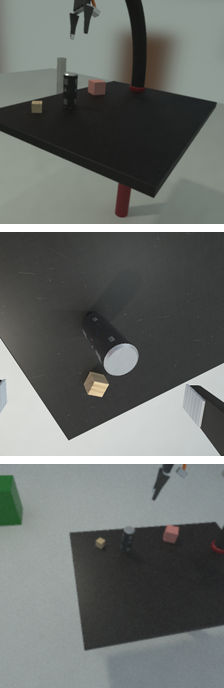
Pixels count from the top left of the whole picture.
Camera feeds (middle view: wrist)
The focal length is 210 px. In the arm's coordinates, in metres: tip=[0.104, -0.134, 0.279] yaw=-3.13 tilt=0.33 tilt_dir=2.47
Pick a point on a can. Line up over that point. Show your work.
Can: pixel (109, 344)
Spot straight below the gripper: (47, 287)
Gap right in the image ≈ 0.071 m
Gap up in the image ≈ -0.053 m
Image right, in the arm's axes = (cos(yaw), sin(yaw)) = (cos(-3.13), sin(-3.13)) = (-1.000, -0.012)
Image up, in the arm's axes = (-sin(yaw), cos(yaw)) = (0.012, -1.000)
Move = gap right * image right + gap up * image up = 0.071 * (-1.000, -0.012) + (-0.053) * (0.012, -1.000) = (-0.072, 0.052) m
New position = tip + move = (0.104, -0.134) + (-0.072, 0.052) = (0.032, -0.082) m
Distance to move = sqrt((-0.072)^2 + 0.052^2) = 0.089 m
Lined up already (within 0.02 m)? 0.089 >= 0.02, so no
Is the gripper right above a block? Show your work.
Block: pixel (95, 384)
Spot straight below the gripper: (47, 287)
Gap right in the image ≈ 0.088 m
Gap up in the image ≈ -0.191 m
Image right, in the arm's axes = (cos(yaw), sin(yaw)) = (cos(-3.13), sin(-3.13)) = (-1.000, -0.012)
Image up, in the arm's axes = (-sin(yaw), cos(yaw)) = (0.012, -1.000)
Move = gap right * image right + gap up * image up = 0.088 * (-1.000, -0.012) + (-0.191) * (0.012, -1.000) = (-0.090, 0.190) m
New position = tip + move = (0.104, -0.134) + (-0.090, 0.190) = (0.014, 0.056) m
Distance to move = sqrt((-0.090)^2 + 0.190^2) = 0.210 m
Lined up (within 0.02 m)? 0.210 >= 0.02, so no
